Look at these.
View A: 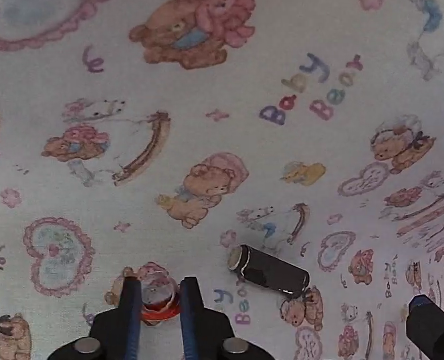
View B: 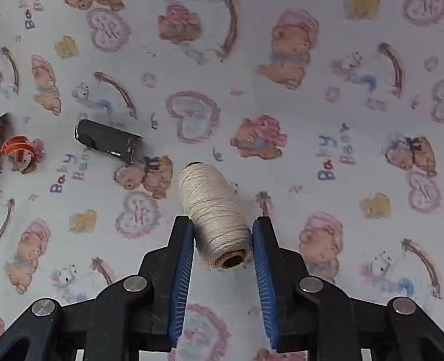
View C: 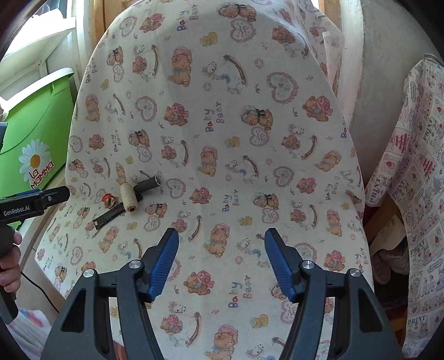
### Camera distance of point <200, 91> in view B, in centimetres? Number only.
17.3

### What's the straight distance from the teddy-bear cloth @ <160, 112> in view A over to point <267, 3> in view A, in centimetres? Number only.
4.9

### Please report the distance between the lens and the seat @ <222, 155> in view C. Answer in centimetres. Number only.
22.7

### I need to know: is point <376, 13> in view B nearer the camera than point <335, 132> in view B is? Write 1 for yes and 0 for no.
1

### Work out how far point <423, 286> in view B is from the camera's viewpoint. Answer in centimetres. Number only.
13.0

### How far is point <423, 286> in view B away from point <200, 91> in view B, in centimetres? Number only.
16.6

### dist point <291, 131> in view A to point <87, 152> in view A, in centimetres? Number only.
7.5

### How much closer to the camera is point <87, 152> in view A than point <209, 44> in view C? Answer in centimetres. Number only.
2.4

